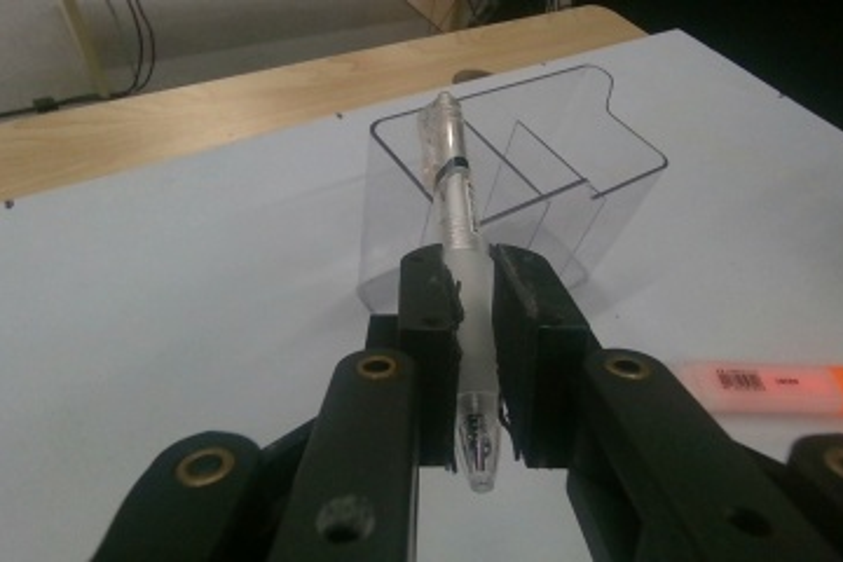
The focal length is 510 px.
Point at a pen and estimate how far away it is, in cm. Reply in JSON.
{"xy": [474, 408], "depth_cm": 8.8}
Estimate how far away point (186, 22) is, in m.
1.676
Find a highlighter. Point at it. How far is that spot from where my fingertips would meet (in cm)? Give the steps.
Where the fingertips would meet: pixel (462, 290), depth ≈ 11.2 cm
Highlighter: pixel (736, 387), depth ≈ 24.5 cm
Forward = object depth − fingertip depth = 24.5 − 11.2 = 13.3 cm
Right of the fingertips ≈ 14.5 cm
Down from the fingertips ≈ 5.0 cm
Total distance = √(forward² + right² + down²) = √(13.3² + 14.5² + 5.0²) = 20.3 cm
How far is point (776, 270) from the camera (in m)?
0.325
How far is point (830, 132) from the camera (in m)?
0.446
